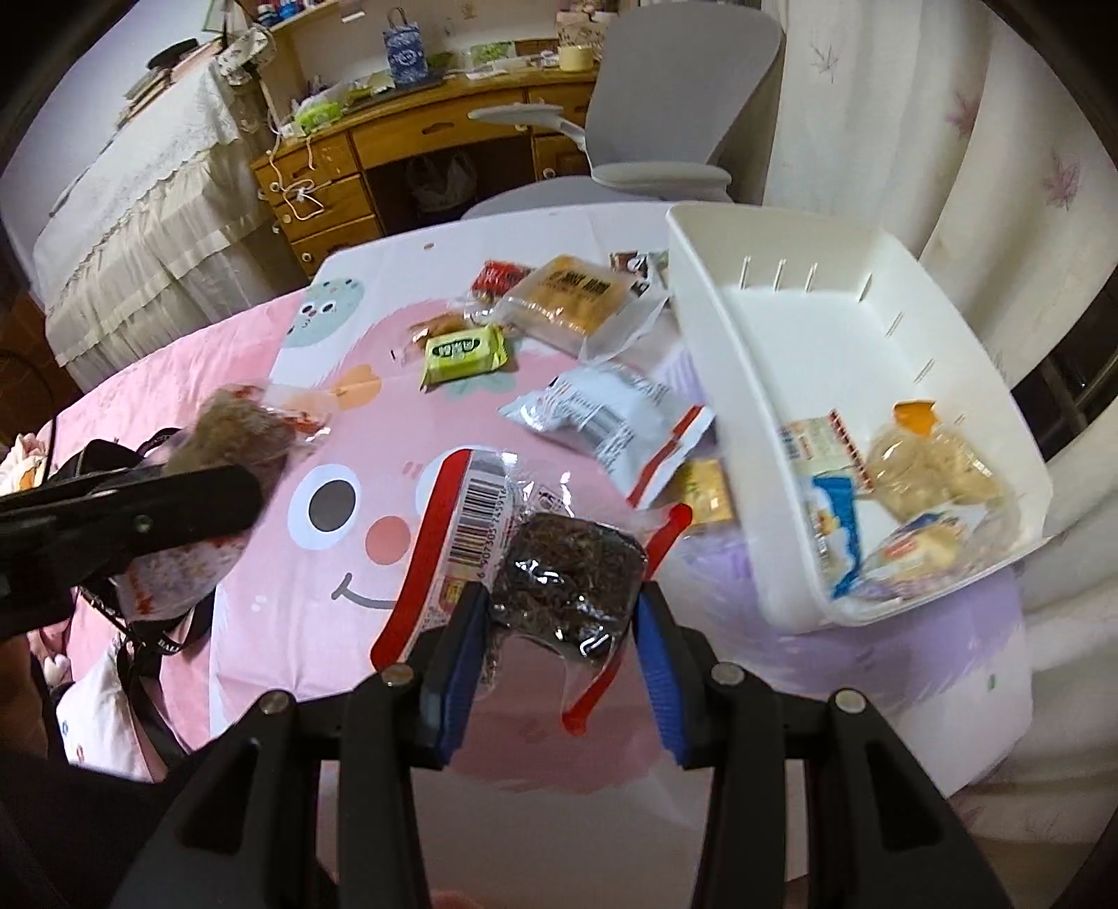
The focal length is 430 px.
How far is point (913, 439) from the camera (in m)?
0.219
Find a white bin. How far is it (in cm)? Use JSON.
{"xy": [860, 329], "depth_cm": 32.3}
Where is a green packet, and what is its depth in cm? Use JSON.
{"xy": [465, 354], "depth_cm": 31.2}
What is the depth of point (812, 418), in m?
0.281
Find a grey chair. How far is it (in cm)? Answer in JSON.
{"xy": [657, 126], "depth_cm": 60.3}
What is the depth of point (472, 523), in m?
0.144
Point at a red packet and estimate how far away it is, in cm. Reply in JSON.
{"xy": [500, 277], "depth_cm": 33.5}
